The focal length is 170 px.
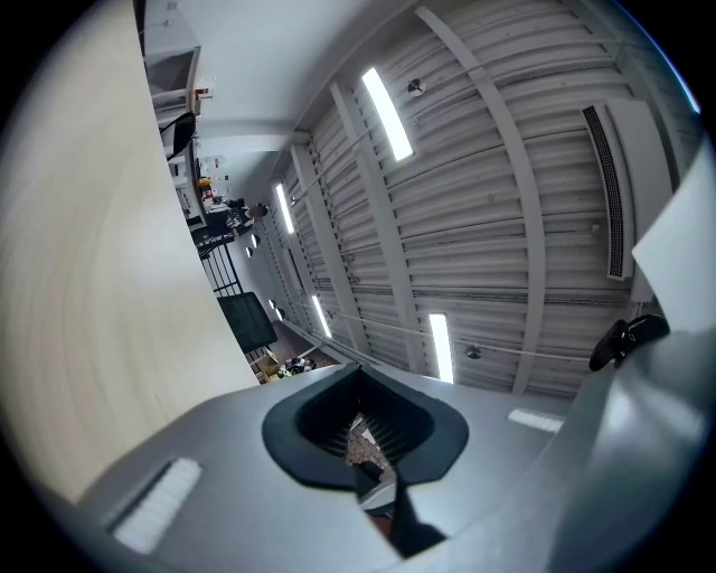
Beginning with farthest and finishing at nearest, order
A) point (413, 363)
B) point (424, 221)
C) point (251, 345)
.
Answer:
point (413, 363), point (424, 221), point (251, 345)

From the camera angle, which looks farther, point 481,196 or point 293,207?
point 293,207

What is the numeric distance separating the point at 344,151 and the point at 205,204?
2.220 metres

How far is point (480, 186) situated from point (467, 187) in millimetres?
150

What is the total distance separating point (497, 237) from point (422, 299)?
1.394 meters

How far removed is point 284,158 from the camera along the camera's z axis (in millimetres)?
3526

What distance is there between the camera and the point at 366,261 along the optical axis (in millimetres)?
3204

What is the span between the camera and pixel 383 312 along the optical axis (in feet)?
11.095

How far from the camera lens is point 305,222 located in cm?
422.1

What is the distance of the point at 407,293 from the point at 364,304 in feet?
4.435

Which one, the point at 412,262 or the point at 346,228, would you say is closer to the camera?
the point at 412,262

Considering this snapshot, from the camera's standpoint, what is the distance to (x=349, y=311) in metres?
3.913

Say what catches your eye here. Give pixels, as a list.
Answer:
- pale table (67, 280)

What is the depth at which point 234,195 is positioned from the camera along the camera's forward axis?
13.736 ft

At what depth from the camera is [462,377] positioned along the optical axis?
2.439m

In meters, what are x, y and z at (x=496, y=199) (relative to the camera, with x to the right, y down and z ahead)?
(1.460, -0.870, 1.355)

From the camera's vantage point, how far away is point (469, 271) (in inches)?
73.60

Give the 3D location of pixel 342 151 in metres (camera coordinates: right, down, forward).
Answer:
(-0.222, -2.259, 2.468)
